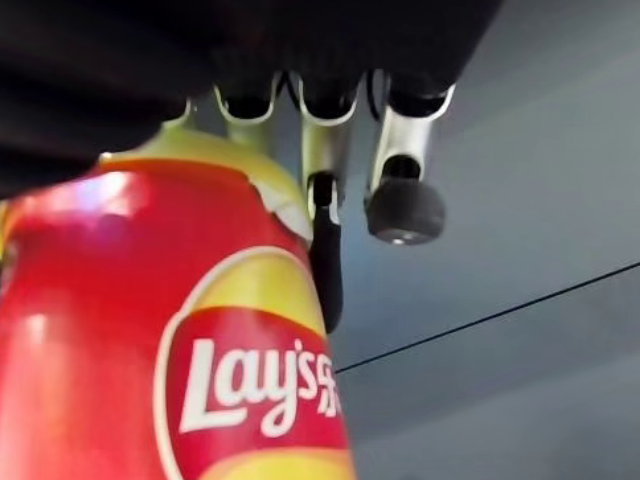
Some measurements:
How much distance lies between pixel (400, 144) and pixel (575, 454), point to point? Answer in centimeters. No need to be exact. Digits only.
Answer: 22
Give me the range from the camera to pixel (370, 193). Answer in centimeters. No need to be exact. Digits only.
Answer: 12
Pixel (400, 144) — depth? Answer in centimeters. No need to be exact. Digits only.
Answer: 11
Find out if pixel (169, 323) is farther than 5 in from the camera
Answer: no
